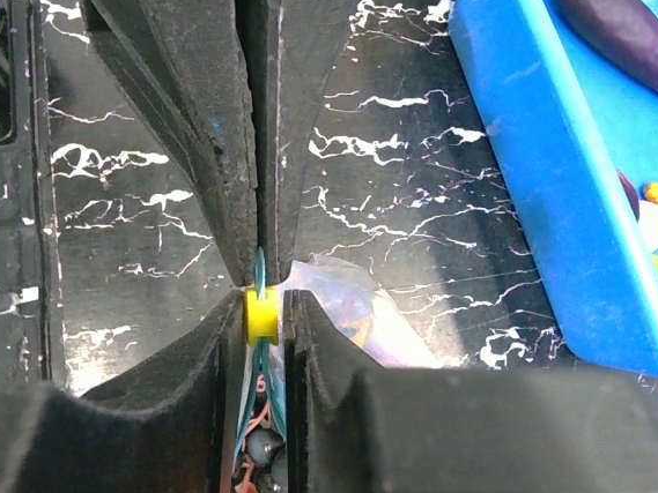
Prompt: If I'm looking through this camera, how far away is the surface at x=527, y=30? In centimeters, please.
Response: Depth: 34 cm.

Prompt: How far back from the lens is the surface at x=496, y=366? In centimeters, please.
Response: 40 cm.

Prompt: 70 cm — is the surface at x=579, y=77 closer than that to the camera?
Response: yes

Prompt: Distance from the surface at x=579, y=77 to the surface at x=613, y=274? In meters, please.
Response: Best guess: 0.24 m.

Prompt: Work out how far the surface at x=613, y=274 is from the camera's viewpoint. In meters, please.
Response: I'd estimate 0.34 m.

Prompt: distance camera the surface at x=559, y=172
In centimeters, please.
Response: The camera is 37 cm from the surface at x=559, y=172.

